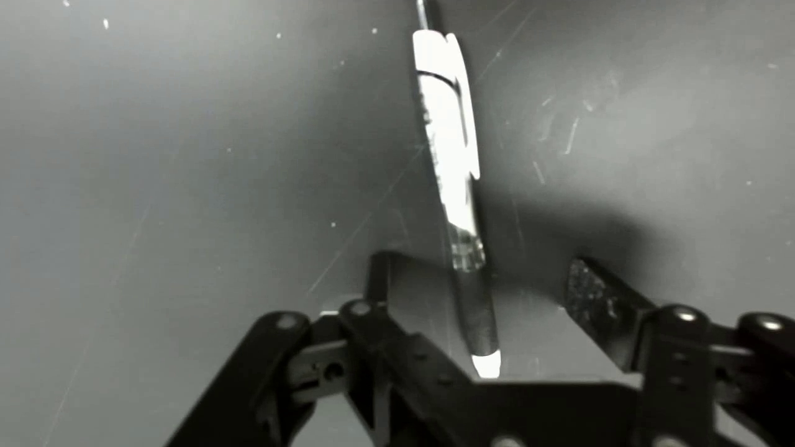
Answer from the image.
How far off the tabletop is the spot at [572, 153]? 0.000 m.
